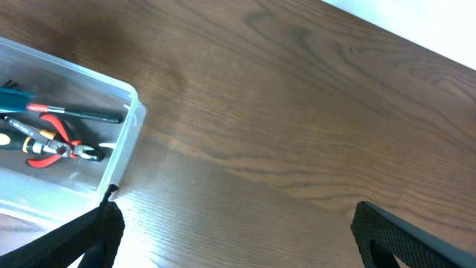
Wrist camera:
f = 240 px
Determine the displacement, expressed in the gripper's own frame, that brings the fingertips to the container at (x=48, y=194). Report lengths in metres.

Shift 0.288 m left, 0.167 m down and 0.220 m forward.

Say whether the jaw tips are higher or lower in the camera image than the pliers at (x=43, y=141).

In the camera image, the jaw tips appear lower than the pliers at (x=43, y=141).

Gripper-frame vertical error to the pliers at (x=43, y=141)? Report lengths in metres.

The TCP, moving up or down in the gripper frame to center on the pliers at (x=43, y=141), needs to go 0.083 m down.

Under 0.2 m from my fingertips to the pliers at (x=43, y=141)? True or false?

False

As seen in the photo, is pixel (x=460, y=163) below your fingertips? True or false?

False.

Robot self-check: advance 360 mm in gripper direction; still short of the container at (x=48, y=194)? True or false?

False

